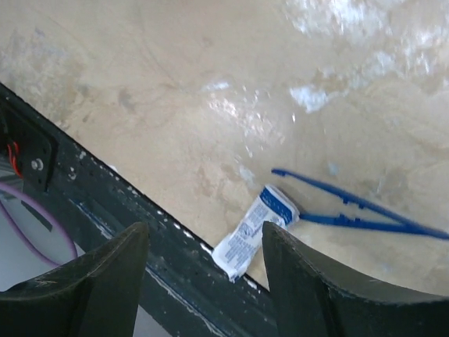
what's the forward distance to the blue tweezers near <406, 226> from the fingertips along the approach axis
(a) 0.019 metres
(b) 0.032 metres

(a) 0.019 metres

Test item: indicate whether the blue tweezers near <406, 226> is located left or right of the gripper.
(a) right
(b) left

(a) right

